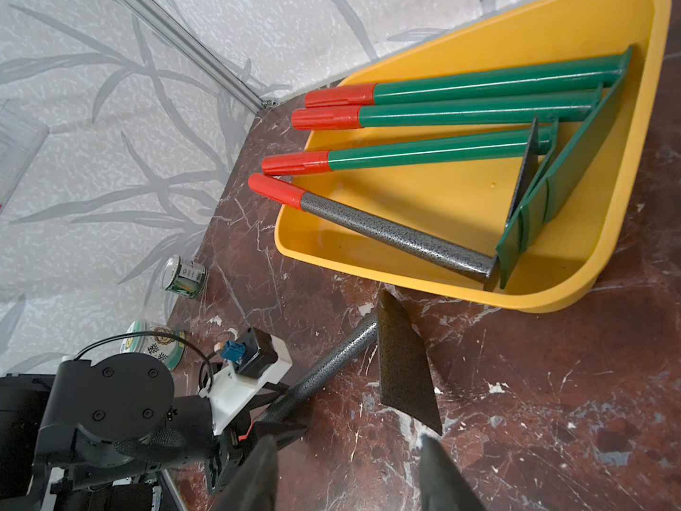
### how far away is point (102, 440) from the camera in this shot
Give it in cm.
20.6

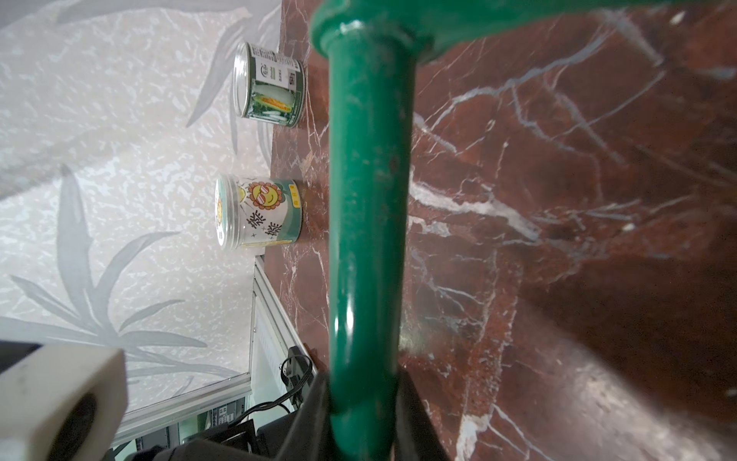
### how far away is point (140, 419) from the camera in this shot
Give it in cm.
48.8

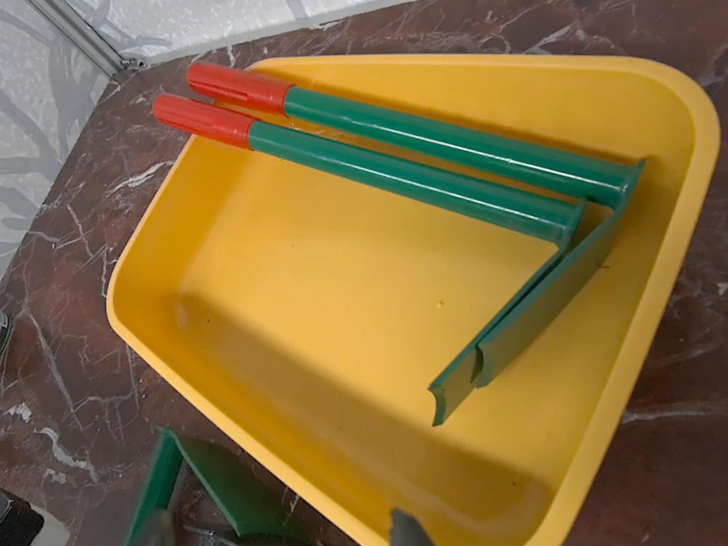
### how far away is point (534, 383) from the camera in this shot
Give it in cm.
28.6

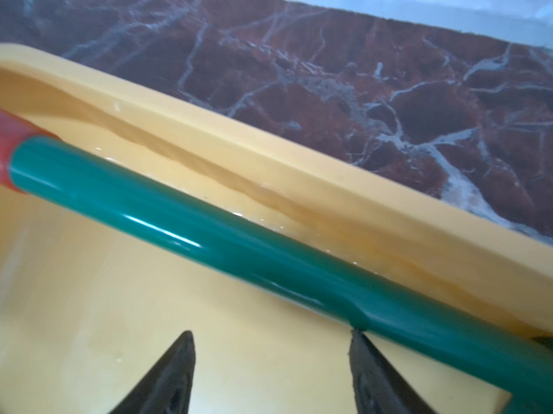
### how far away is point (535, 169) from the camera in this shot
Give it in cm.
13.6

